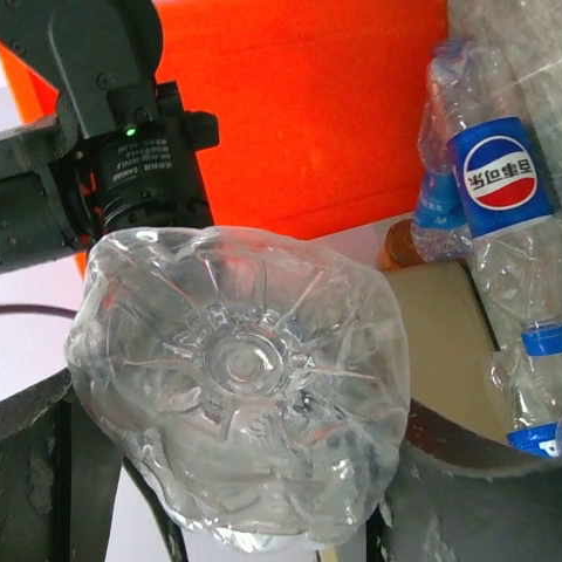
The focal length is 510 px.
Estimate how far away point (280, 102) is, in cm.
45.4
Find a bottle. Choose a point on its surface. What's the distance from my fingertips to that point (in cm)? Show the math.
Where the fingertips would meet: pixel (227, 343), depth ≈ 14.9 cm
Bottle: pixel (237, 342), depth ≈ 9.0 cm
Forward = object depth − fingertip depth = 9.0 − 14.9 = -5.9 cm
Right of the fingertips ≈ 0.4 cm
Down from the fingertips ≈ -0.7 cm
Total distance = √(forward² + right² + down²) = √((-5.9)² + 0.4² + (-0.7)²) = 6.0 cm
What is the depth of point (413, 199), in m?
0.536
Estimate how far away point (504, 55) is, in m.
0.386
